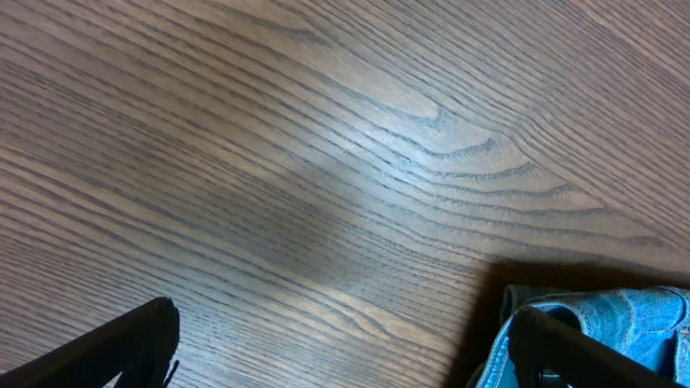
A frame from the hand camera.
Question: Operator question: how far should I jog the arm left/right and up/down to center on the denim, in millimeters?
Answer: Right by 166 millimeters, then down by 78 millimeters.

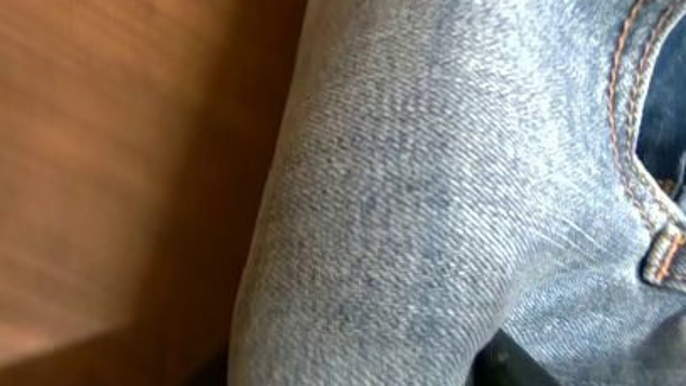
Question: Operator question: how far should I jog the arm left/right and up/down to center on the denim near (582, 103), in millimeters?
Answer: Right by 41 millimeters, then up by 33 millimeters.

